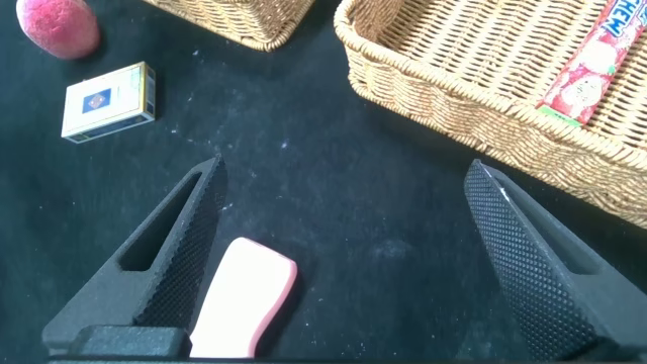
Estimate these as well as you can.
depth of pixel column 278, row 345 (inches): 9.2
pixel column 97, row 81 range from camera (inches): 13.5
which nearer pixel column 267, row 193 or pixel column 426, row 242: pixel column 426, row 242
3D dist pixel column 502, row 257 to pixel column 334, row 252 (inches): 6.4
